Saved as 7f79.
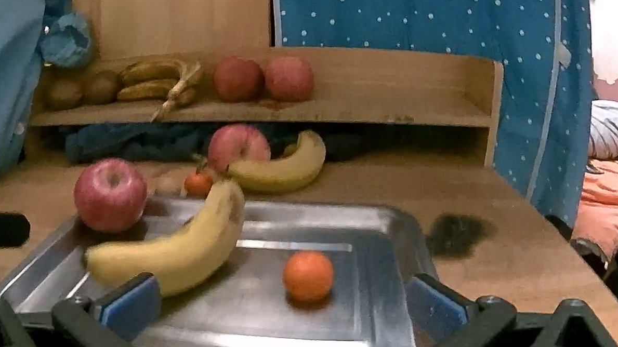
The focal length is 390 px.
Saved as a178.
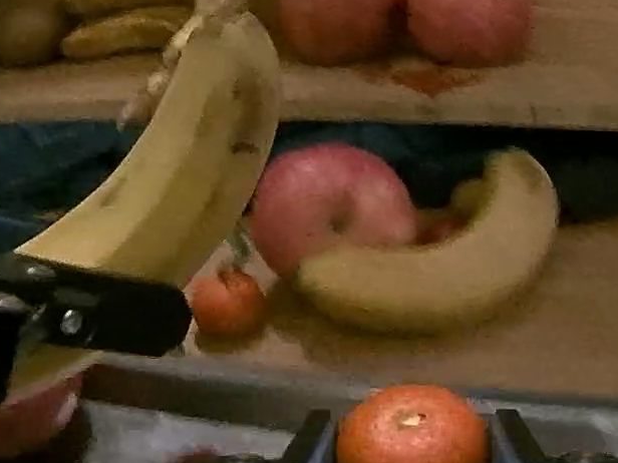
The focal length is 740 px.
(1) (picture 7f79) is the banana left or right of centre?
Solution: left
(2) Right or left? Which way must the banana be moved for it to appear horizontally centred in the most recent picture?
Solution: left
